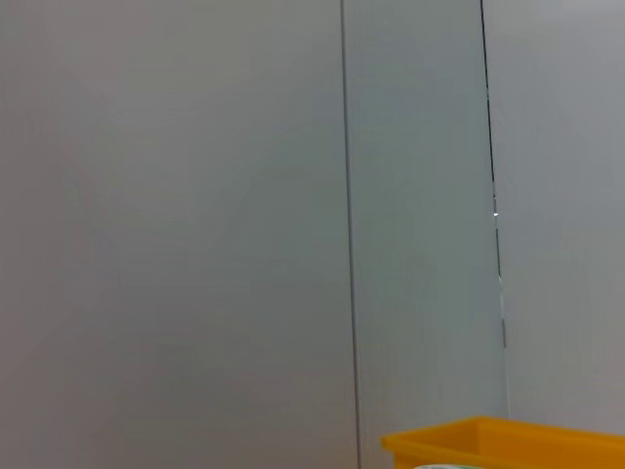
Operator: Which is more close to camera, the surface at <305, 42> or the surface at <446, 415>?
Options: the surface at <446, 415> | the surface at <305, 42>
Robot: the surface at <305, 42>
Operator: nearer the camera? the surface at <89, 230> or the surface at <268, 347>
Options: the surface at <89, 230> | the surface at <268, 347>
Robot: the surface at <89, 230>
Operator: What distance separates the surface at <24, 287> from the camera?
Options: 15.1 in | 29.5 in
Robot: 15.1 in
Operator: Tell me the distance between the surface at <446, 415> and the surface at <268, 347>.
Options: 23.5 in | 12.8 in
Robot: 12.8 in
Operator: The surface at <177, 163> closer than the surface at <419, 124>?
Options: No | Yes
Robot: Yes
